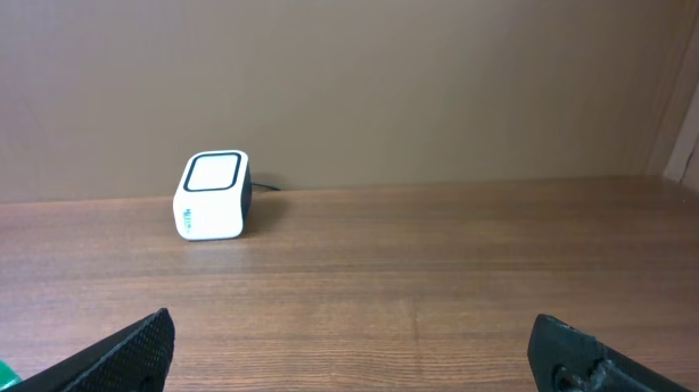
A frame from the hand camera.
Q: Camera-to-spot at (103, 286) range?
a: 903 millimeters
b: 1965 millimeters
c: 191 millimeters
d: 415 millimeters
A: d
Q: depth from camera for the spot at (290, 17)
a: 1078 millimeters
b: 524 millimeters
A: b
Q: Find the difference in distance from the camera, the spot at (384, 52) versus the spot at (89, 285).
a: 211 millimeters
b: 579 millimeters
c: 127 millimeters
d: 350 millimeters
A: c
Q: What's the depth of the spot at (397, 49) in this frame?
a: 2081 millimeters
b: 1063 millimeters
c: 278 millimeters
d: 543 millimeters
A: d
